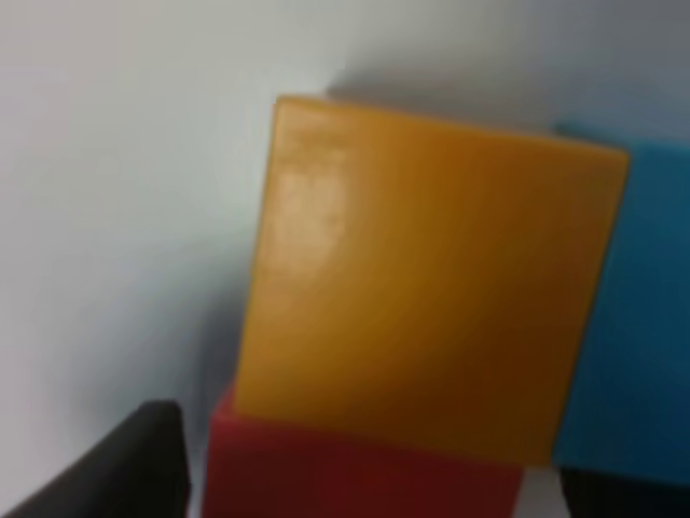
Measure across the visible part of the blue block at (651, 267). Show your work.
Actual span ≈ 4.2 cm
Edges: (620, 474), (670, 145)
Span in pixels = √((670 - 620)² + (474 - 145)²) = 333 px
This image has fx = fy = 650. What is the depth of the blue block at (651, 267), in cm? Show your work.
Distance from the camera = focal length · actual span / span in pixels = 650 · 4.2 / 333 = 8.2 cm
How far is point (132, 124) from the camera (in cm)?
12.0
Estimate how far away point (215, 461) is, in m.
0.091
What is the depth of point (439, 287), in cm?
8.1
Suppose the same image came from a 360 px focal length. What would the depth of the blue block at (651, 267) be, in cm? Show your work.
Distance from the camera = focal length · actual span / span in pixels = 360 · 4.2 / 333 = 4.5 cm
